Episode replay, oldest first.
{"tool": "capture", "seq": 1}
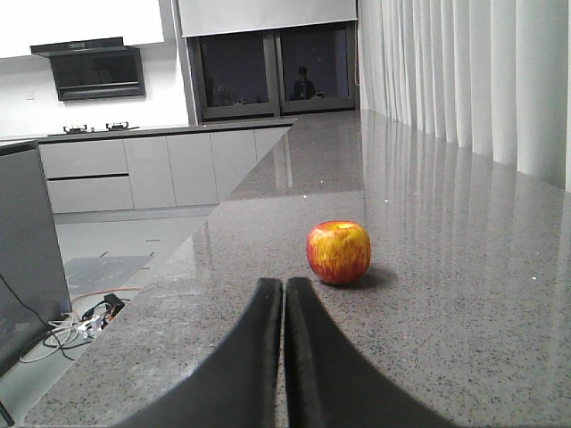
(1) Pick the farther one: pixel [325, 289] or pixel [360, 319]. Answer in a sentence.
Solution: Of the two, pixel [325, 289] and pixel [360, 319], the farther is pixel [325, 289].
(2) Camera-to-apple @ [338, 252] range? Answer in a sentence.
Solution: From where the picture was taken, the apple @ [338, 252] is about 46.6 centimeters away.
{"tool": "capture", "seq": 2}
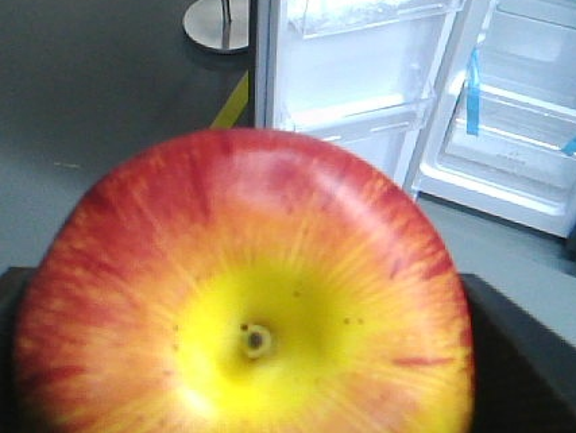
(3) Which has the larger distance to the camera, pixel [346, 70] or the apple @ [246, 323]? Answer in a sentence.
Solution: Of the two, pixel [346, 70] and the apple @ [246, 323], the farther is pixel [346, 70].
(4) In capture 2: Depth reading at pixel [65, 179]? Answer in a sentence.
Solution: Seen from the camera, pixel [65, 179] lies at a depth of 164.4 centimeters.
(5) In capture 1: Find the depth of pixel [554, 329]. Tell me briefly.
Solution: Pixel [554, 329] is at a depth of 37.3 centimeters.
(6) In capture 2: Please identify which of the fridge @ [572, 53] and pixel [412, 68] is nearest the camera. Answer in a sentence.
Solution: Depth-wise, of the fridge @ [572, 53] and pixel [412, 68], the nearer is pixel [412, 68].
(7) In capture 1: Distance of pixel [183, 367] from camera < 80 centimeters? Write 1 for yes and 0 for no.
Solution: 1
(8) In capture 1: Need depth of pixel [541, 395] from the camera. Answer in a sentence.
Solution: Relative to the camera, pixel [541, 395] sits at a depth of 29.6 centimeters.
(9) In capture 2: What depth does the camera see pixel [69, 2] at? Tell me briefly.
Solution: Pixel [69, 2] lies at roughly 206.0 centimeters from the camera.
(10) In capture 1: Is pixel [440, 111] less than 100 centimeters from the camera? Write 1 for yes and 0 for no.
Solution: 0
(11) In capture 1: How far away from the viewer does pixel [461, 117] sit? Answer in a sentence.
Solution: The estimated depth of pixel [461, 117] from the camera is 139.1 centimeters.
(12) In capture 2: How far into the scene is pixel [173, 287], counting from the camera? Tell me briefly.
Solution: The image puts pixel [173, 287] at a depth of 9.5 centimeters.
